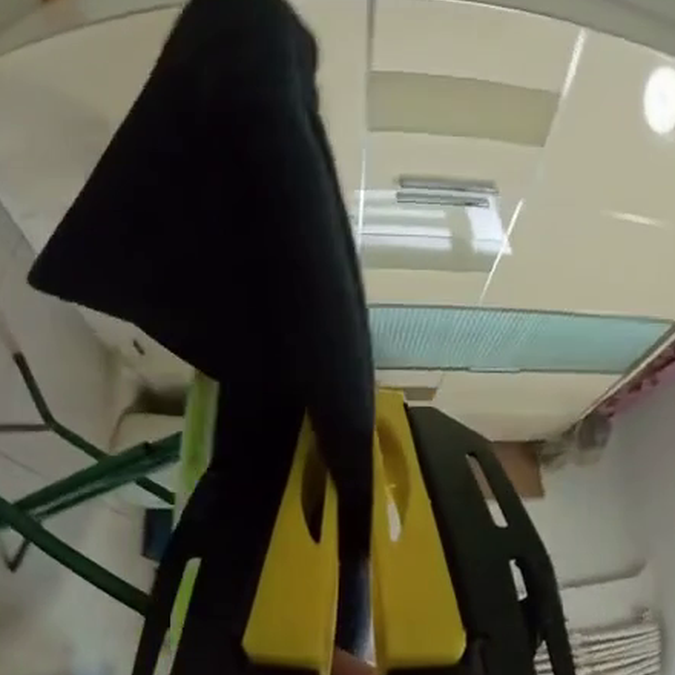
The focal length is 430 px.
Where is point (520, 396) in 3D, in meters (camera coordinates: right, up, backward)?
(0.924, -0.278, -2.045)

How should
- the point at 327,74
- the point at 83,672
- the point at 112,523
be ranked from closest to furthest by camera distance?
the point at 327,74
the point at 83,672
the point at 112,523

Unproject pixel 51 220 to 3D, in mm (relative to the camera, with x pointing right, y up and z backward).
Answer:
(-772, 343, -1015)

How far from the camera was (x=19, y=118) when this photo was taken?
2.410 ft

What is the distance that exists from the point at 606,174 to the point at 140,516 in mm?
2336

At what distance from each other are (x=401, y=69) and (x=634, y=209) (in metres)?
0.73

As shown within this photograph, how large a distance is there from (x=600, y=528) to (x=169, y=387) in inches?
117.70

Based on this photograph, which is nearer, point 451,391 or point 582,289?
point 582,289

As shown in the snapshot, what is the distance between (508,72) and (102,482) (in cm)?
100.5

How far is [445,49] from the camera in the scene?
696 millimetres

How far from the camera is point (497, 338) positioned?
157.2cm

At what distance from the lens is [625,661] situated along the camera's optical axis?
1928 millimetres

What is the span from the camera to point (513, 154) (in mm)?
889

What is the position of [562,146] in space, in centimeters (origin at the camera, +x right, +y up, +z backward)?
(49.7, 44.1, -85.3)

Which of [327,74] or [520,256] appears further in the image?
[520,256]

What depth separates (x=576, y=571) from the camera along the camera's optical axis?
7.899ft

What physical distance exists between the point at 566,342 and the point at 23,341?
1.92 m

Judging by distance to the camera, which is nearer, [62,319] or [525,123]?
[525,123]

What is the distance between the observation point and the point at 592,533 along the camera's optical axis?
100.23 inches

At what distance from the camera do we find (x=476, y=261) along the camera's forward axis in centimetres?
120.7

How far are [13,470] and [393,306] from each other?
129.2 cm

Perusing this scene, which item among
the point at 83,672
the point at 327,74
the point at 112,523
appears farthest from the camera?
the point at 112,523

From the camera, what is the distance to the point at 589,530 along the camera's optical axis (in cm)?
256.0
